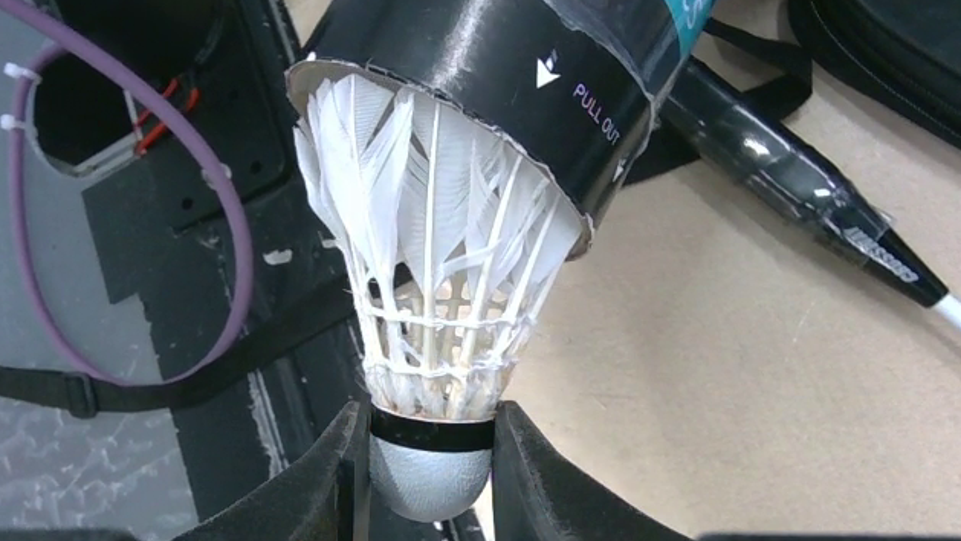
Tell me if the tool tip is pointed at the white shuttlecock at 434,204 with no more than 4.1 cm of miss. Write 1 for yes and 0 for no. 0
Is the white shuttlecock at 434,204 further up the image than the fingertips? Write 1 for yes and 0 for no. 1
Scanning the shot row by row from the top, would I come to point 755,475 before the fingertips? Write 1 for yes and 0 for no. 0
